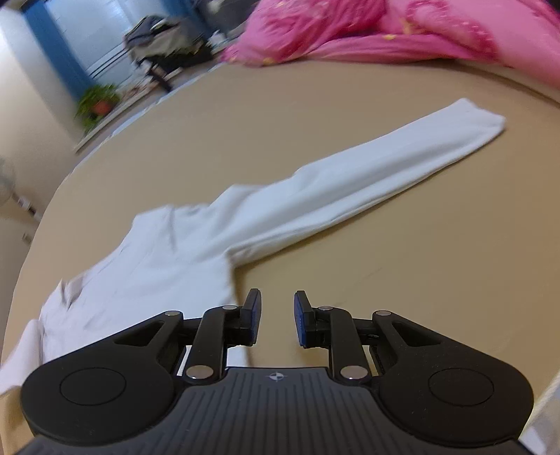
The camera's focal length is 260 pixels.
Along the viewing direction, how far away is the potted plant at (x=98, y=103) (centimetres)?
156.9 cm from the camera.
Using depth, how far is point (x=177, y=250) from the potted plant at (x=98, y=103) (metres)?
Somewhere around 2.133 m.
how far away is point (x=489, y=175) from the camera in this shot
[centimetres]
About 24.2 cm.
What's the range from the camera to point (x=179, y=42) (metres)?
1.508 m from the camera.
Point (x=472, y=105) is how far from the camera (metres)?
Its depth is about 0.309 m.
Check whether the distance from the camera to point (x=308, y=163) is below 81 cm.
yes
